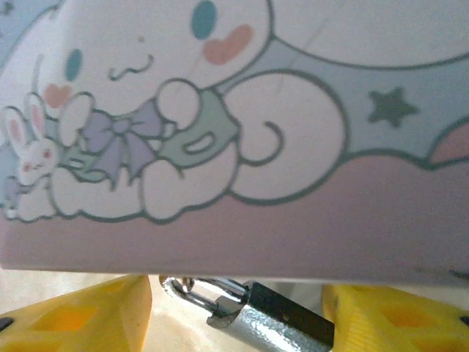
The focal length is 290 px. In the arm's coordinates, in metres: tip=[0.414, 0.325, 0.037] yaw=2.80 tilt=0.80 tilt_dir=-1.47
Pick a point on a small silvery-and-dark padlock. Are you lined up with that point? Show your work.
Small silvery-and-dark padlock: at (264, 314)
Going straight down, the gripper lands at: (236, 288)
Offset right in the picture ≈ 0.010 m
Offset up in the picture ≈ -0.007 m
Picture right, in the arm's axes = (cos(yaw), sin(yaw)) = (cos(2.80), sin(2.80)) = (-0.942, 0.335)
Picture up, in the arm's axes = (-sin(yaw), cos(yaw)) = (-0.335, -0.942)
Move = offset right × picture right + offset up × picture up = 0.010 × (-0.942, 0.335) + (-0.007) × (-0.335, -0.942) = (-0.007, 0.010) m
Goal = tip + move = (0.414, 0.325) + (-0.007, 0.010) = (0.407, 0.335) m
Length of the move = √((-0.007)² + 0.010²) = 0.012 m
Lined up (within 0.02 m)? 0.012 < 0.02, so yes
